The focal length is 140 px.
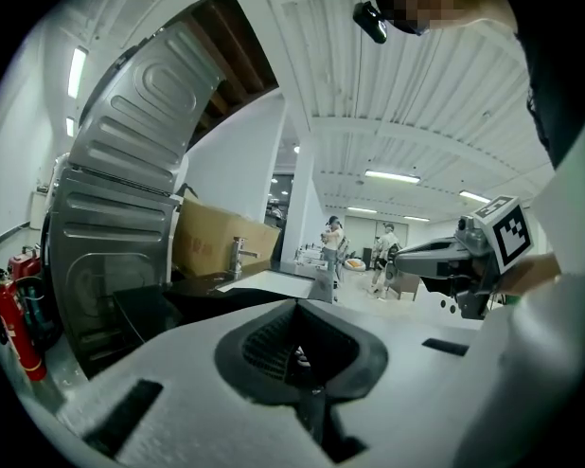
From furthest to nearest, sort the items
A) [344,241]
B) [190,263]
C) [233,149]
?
[344,241], [233,149], [190,263]

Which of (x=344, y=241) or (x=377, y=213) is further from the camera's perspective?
(x=377, y=213)

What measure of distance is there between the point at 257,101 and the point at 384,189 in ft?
12.813

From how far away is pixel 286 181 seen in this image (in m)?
4.094

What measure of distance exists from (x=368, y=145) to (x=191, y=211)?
2.944 meters

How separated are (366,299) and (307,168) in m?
2.805

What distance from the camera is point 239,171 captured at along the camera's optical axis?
4.600 ft

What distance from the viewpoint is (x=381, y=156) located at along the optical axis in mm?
2426

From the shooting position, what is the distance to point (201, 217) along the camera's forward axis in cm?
73.9

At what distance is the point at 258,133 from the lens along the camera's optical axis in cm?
139.8

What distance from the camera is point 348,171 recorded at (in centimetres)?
336.8

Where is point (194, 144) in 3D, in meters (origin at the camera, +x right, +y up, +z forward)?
(-1.310, 1.185, 1.489)

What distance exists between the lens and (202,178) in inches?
60.20

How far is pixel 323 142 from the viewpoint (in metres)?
2.446

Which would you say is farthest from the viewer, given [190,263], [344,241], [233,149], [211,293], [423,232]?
[423,232]

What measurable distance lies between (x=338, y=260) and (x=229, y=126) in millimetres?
2801

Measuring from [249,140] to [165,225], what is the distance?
1360mm

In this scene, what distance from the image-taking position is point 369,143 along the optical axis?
7.100 feet

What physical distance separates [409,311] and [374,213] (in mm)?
3270

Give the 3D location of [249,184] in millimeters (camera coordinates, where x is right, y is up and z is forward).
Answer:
(-436, 502, 1363)

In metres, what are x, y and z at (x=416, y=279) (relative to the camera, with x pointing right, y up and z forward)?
(2.820, -1.051, 2.589)

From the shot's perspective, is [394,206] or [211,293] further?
[394,206]

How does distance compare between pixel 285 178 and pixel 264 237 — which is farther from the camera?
pixel 285 178
